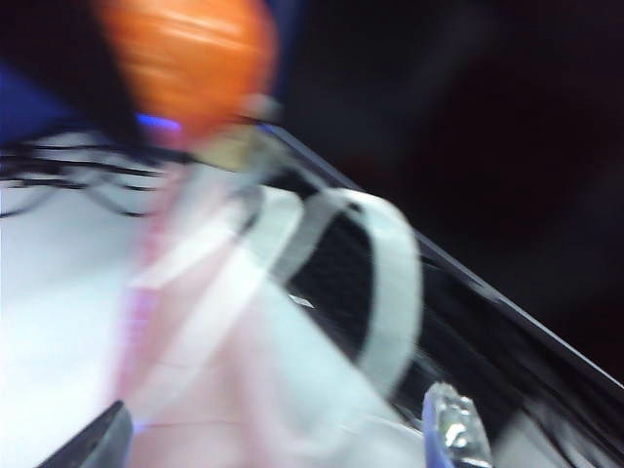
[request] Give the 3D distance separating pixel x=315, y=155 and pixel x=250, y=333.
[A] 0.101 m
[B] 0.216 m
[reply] [B]
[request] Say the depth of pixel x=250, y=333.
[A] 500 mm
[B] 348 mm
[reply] [A]
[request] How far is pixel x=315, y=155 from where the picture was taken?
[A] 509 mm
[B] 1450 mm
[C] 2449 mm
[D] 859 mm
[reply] [A]
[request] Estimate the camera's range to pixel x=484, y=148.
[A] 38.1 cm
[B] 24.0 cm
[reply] [A]
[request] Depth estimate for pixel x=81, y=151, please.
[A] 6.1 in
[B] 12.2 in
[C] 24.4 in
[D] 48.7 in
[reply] [C]
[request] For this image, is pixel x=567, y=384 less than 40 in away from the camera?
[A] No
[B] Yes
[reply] [B]
